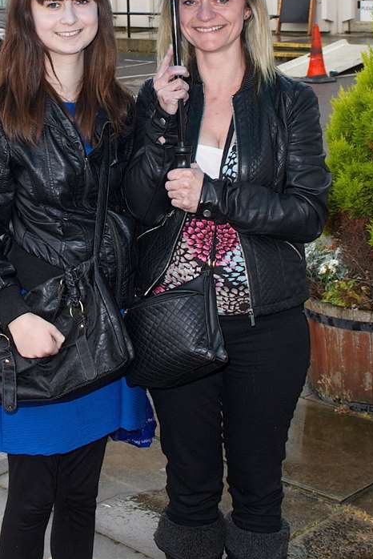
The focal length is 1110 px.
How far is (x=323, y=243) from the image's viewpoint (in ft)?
16.4

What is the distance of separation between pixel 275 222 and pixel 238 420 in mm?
529

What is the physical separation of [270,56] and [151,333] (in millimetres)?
802

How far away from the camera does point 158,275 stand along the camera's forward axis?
2844mm

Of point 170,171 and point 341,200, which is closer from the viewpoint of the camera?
point 170,171

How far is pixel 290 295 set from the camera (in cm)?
288

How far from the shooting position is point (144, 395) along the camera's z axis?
308cm

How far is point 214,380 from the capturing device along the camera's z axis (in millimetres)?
2908

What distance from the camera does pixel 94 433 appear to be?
289 cm

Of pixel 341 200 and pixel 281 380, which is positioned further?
pixel 341 200

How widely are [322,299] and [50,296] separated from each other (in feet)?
7.57

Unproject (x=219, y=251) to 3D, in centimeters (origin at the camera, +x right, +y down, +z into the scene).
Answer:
(8, -7, 284)

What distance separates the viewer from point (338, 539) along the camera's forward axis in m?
3.90

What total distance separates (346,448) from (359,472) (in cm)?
21

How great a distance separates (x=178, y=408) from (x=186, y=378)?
0.45ft

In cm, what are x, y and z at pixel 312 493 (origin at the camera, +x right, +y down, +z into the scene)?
(45, 77, 421)

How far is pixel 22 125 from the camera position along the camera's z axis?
271 centimetres

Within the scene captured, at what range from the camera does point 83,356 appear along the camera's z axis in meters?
2.72

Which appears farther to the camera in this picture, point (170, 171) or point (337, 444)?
point (337, 444)

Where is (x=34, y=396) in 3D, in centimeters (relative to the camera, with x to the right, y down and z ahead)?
(-37, 28, 272)

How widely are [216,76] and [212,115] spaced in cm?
11
